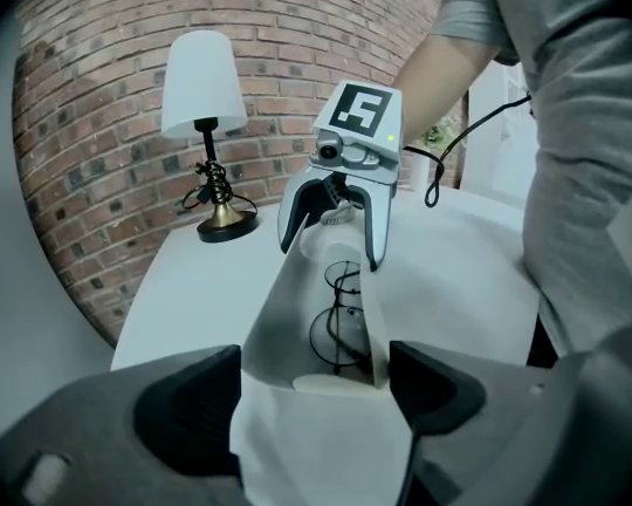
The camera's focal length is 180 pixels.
Which has more distance from the camera: the surface at x=308, y=347 or the surface at x=297, y=269?
Answer:
the surface at x=297, y=269
The surface at x=292, y=207 or the surface at x=225, y=314, which one's closer?
Answer:
the surface at x=225, y=314
Now find how far the surface at x=297, y=269 is from the surface at x=308, y=347. I need it in inches.
Answer:
3.7 inches
